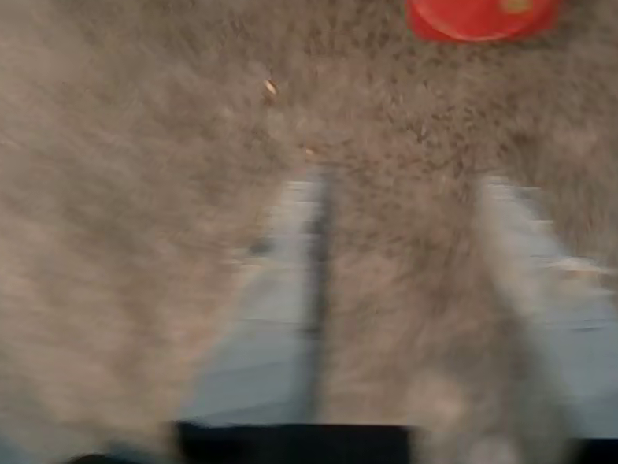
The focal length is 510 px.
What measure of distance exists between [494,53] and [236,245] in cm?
17.3

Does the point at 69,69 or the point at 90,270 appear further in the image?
the point at 90,270

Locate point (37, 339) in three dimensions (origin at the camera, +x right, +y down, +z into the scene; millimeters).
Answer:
(-202, 80, 399)

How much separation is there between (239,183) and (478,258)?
133mm

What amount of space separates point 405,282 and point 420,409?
0.090 meters

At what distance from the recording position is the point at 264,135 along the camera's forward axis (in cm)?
26.2

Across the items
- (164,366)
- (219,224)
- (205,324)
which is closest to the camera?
(219,224)

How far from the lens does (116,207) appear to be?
12.41 inches

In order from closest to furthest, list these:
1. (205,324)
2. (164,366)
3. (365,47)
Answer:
(365,47) → (205,324) → (164,366)

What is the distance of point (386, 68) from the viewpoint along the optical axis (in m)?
0.226

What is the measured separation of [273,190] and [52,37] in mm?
143

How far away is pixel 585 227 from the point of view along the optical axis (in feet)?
0.745

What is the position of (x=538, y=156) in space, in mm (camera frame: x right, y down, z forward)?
(104, -34, 220)

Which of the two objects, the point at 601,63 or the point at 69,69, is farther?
the point at 69,69

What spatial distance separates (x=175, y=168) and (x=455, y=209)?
0.507ft

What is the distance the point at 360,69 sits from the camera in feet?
0.756

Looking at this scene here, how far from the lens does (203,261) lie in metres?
0.311

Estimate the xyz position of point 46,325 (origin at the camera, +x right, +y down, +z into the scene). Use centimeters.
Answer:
(-18.9, 6.8, 38.7)

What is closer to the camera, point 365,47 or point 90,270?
point 365,47

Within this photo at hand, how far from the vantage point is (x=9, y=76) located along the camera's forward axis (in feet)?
0.978

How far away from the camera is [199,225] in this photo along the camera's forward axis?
0.987 ft

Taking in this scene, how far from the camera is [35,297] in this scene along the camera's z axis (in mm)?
376

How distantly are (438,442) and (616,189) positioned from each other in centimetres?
19.0
